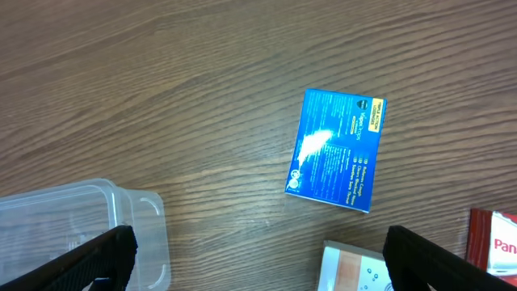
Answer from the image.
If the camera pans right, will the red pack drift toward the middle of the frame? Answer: yes
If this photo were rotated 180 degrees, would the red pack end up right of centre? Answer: no
